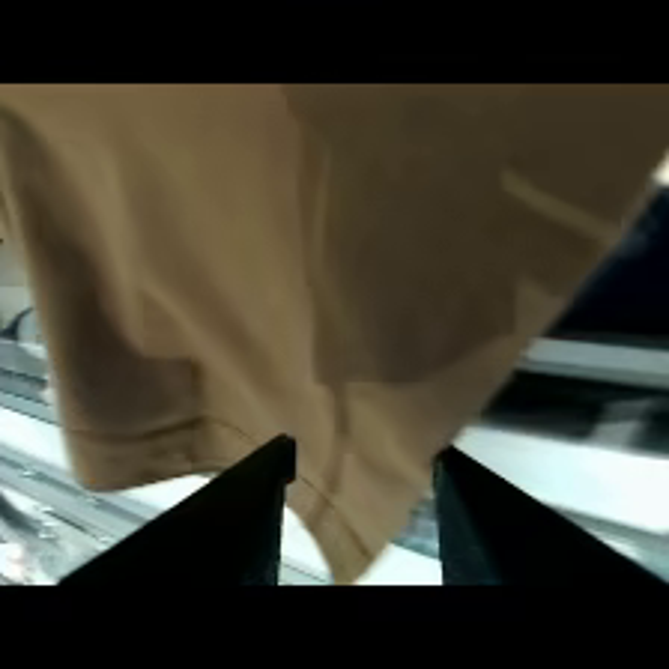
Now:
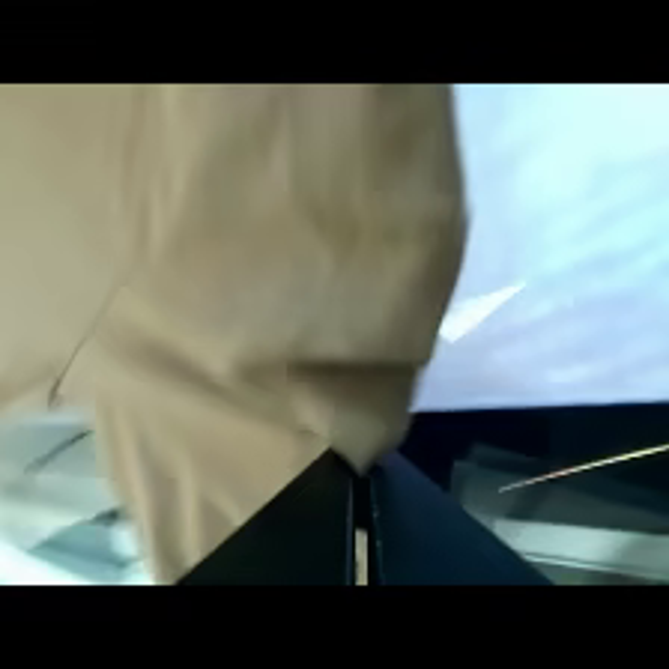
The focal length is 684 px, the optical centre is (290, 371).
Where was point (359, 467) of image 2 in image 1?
on the gripper
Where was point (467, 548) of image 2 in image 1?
on the gripper
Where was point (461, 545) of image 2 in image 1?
on the gripper
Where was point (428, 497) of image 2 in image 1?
on the gripper
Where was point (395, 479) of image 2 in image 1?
on the gripper
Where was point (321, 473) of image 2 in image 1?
on the gripper
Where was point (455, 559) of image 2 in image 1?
on the gripper
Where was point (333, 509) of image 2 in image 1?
on the gripper
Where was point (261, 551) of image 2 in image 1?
on the gripper
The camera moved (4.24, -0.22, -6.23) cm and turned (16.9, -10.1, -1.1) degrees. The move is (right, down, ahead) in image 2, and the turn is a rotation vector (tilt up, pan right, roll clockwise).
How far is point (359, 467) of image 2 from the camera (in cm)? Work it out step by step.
Same point in image 1: it moves with the camera, so can't triangulate
Depth by eye ~ 14.2 cm
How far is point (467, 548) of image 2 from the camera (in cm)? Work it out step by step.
Same point in image 1: it moves with the camera, so can't triangulate
Depth by eye ~ 10.8 cm
